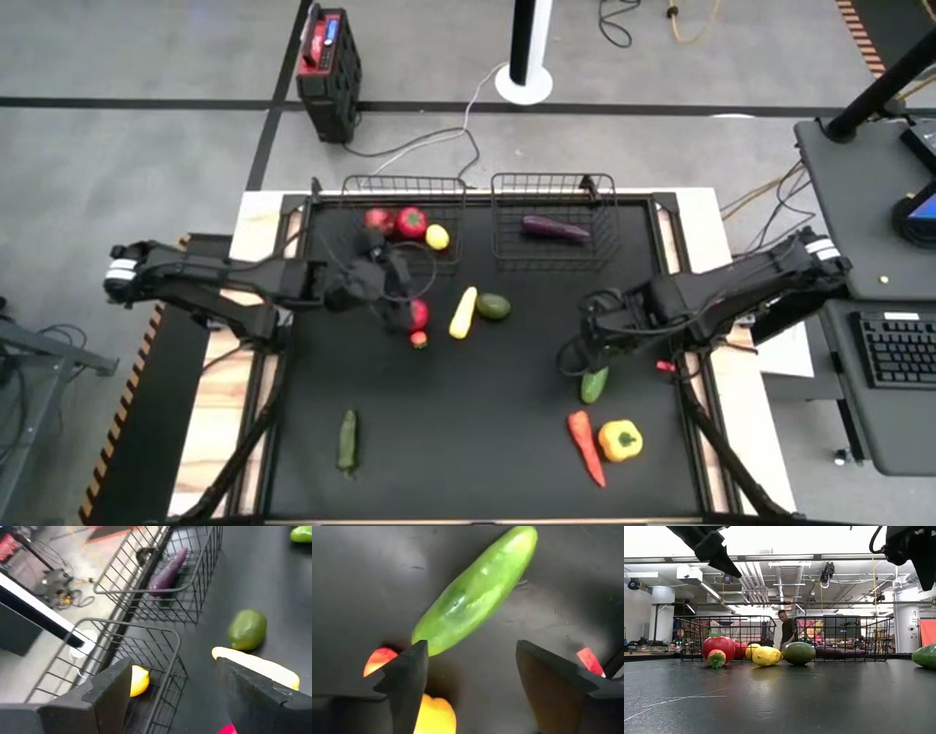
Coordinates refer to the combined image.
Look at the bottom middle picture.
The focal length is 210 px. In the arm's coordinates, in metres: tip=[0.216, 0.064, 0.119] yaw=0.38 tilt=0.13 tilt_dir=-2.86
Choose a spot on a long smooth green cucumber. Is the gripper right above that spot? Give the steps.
Long smooth green cucumber: at (475, 589)
Going straight down, the gripper lands at: (481, 603)
Gap right in the image ≈ -0.006 m
Gap up in the image ≈ 0.012 m
Image right, in the arm's axes = (cos(yaw), sin(yaw)) = (cos(0.38), sin(0.38)) = (0.929, 0.371)
Image up, in the arm's axes = (-sin(yaw), cos(yaw)) = (-0.371, 0.929)
Move = gap right × image right + gap up × image up = -0.006 × (0.929, 0.371) + 0.012 × (-0.371, 0.929) = (-0.010, 0.009) m
New position = tip + move = (0.216, 0.064) + (-0.010, 0.009) = (0.206, 0.073) m
Distance to move = √((-0.010)² + 0.009²) = 0.013 m
Lined up (within 0.02 m)? 0.013 < 0.02, so yes
